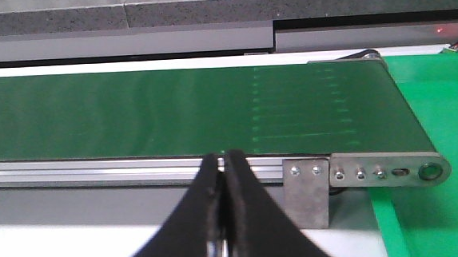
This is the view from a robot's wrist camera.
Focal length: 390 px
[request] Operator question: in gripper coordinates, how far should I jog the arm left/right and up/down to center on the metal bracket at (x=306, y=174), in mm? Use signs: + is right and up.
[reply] [61, -101]
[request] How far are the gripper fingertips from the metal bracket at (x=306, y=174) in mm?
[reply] 192
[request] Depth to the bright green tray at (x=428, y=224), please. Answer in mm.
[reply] 306
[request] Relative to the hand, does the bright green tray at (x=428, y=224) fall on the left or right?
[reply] right
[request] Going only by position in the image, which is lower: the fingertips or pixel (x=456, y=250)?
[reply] pixel (x=456, y=250)
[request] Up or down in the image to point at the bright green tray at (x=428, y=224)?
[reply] down
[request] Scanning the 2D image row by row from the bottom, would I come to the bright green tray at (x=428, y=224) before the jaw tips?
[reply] yes
